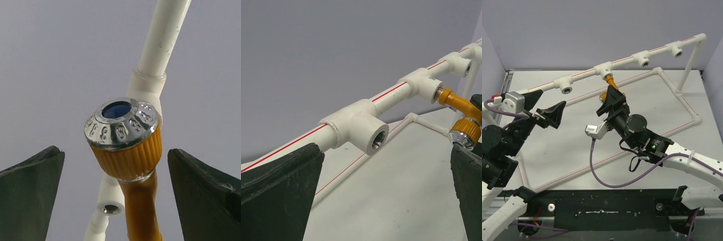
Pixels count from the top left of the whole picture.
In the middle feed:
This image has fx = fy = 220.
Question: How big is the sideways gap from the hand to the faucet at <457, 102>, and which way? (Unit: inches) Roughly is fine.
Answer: 4 in to the right, approximately.

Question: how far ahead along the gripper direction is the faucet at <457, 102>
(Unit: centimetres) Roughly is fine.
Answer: Estimated 14 cm.

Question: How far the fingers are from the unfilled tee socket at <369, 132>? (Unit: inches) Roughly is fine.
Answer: Close to 3 in.

